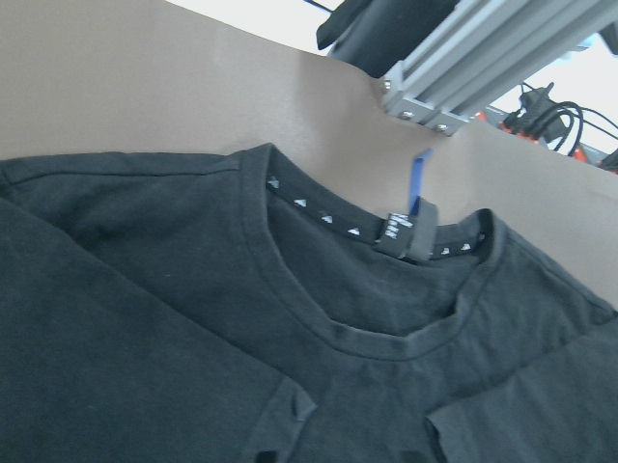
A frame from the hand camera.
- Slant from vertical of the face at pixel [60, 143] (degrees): 90
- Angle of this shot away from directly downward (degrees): 29
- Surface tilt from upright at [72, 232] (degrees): 84
